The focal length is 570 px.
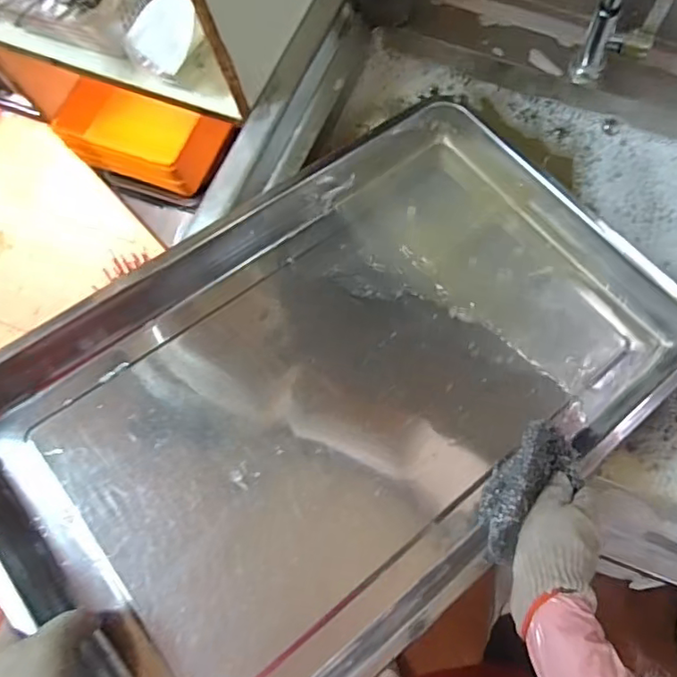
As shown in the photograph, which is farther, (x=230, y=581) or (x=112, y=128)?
(x=112, y=128)

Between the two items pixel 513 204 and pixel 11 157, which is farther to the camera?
pixel 11 157

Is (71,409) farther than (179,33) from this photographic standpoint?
No

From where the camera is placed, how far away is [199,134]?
33.77 inches

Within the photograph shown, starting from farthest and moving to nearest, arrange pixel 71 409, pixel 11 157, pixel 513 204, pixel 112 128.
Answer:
pixel 11 157 → pixel 112 128 → pixel 513 204 → pixel 71 409

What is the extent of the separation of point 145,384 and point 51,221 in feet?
4.186

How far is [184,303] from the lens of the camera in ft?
1.898

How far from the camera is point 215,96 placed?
0.683 metres

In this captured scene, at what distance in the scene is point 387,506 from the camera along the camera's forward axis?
1.597 feet

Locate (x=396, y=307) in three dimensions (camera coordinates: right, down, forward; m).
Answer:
(0.061, -0.030, 0.569)

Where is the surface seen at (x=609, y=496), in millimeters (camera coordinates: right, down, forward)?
(247, 144, 484)

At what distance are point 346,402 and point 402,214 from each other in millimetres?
214

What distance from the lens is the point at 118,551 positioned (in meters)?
0.490

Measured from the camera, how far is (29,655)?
0.399 metres

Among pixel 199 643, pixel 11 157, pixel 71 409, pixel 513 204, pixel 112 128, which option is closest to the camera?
pixel 199 643

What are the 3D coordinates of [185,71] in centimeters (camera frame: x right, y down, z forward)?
(-16.7, -30.1, 68.5)

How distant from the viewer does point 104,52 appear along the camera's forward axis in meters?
0.697

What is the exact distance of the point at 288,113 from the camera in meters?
0.651

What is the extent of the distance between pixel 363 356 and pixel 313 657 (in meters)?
0.259

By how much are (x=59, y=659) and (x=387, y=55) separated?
0.668 metres

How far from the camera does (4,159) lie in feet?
5.413

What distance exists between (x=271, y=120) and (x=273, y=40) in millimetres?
82

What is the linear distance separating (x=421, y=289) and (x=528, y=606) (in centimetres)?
31.5
